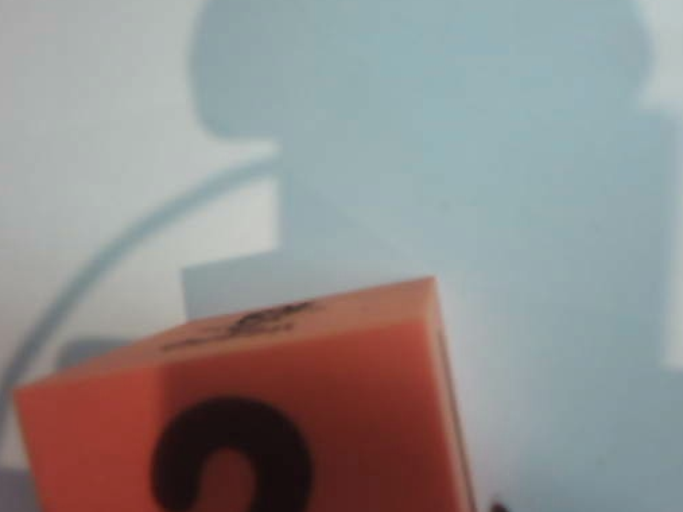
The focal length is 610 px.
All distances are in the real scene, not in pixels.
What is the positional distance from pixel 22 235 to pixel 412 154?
83 millimetres

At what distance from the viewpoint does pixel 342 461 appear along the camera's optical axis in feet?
0.228

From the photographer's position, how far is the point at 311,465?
0.229ft

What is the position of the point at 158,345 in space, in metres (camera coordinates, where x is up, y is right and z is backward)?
(-0.014, -0.028, -0.094)

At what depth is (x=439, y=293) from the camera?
119 mm

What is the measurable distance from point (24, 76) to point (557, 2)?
0.347 ft

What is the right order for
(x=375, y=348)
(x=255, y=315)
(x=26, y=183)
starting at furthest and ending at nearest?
(x=26, y=183) → (x=255, y=315) → (x=375, y=348)

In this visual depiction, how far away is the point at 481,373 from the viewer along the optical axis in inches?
4.64

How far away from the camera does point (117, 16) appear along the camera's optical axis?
12.6 cm

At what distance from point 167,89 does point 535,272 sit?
81 mm

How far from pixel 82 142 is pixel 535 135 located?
0.295 feet

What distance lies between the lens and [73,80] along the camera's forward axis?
0.128 metres

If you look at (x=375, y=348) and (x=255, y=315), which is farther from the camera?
(x=255, y=315)

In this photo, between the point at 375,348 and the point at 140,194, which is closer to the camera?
the point at 375,348

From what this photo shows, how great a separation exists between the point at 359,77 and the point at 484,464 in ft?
0.260

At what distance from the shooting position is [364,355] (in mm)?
68

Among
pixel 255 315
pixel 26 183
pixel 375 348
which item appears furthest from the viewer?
pixel 26 183

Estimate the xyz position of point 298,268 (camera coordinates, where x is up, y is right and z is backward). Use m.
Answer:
(-0.003, -0.009, -0.123)

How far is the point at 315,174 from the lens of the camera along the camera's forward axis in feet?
0.398

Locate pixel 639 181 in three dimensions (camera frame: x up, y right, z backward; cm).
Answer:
(1.4, 5.5, -11.1)

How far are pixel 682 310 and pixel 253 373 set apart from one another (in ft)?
0.275

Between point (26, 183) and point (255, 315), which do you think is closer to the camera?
point (255, 315)

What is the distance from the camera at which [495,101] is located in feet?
0.377
